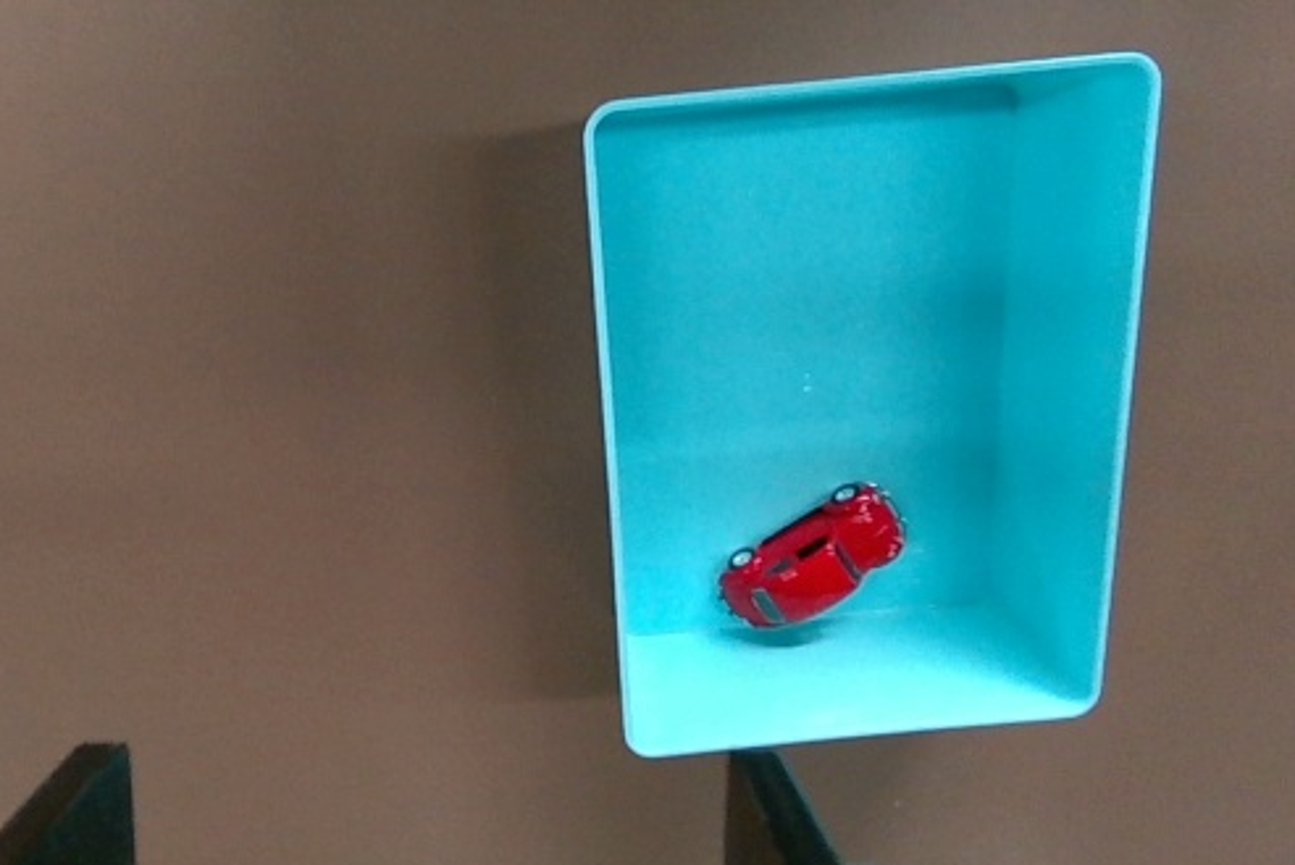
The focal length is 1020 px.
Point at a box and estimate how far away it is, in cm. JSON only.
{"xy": [1067, 374], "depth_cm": 51.0}
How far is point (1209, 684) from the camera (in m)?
0.61
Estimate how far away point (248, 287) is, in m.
0.54
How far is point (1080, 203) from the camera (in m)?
0.49
